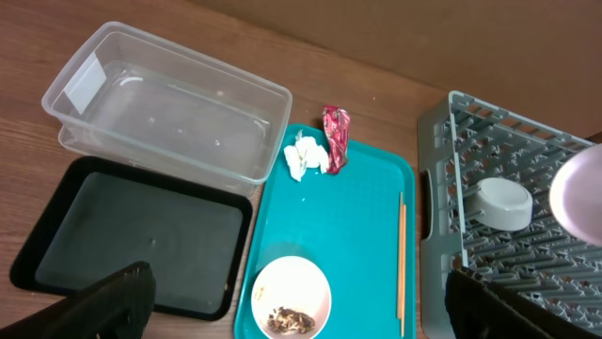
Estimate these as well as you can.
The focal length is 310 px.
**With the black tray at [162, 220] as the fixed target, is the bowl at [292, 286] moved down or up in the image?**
up

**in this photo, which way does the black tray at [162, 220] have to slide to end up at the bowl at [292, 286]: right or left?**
right

